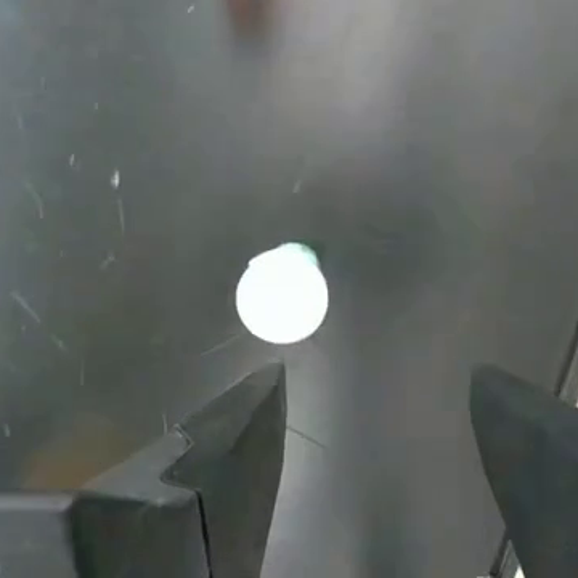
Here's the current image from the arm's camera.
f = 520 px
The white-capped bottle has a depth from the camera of 157mm.
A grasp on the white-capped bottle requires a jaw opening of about 28mm.
